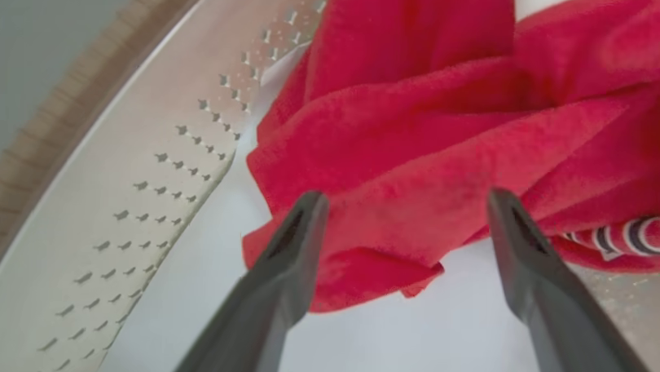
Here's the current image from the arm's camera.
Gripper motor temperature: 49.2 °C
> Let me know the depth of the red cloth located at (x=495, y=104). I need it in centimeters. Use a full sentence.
The red cloth located at (x=495, y=104) sits 11.8 cm from the camera.
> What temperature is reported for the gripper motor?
49.2 °C
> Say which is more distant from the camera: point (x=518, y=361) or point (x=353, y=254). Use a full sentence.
Depth comparison of point (x=518, y=361) and point (x=353, y=254): the farther is point (x=518, y=361).
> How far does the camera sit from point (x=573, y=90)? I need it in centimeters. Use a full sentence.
The distance between the lens and point (x=573, y=90) is 9.7 cm.
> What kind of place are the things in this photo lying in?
They are lying inside a white container with rows of small holes in its side.
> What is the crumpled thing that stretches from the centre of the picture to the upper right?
It is a red cloth.
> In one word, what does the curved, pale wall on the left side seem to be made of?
Plastic
